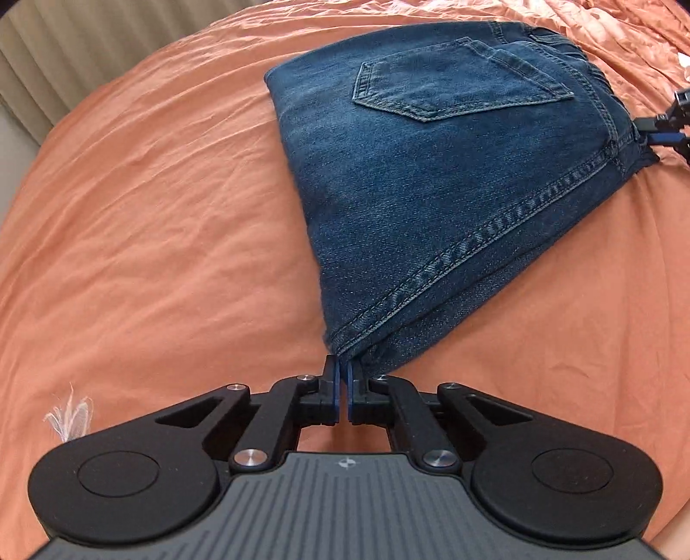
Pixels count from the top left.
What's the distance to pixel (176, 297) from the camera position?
18.2 centimetres
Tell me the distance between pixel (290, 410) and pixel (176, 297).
13.8 centimetres
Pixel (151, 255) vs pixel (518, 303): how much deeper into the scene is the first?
5.9 centimetres
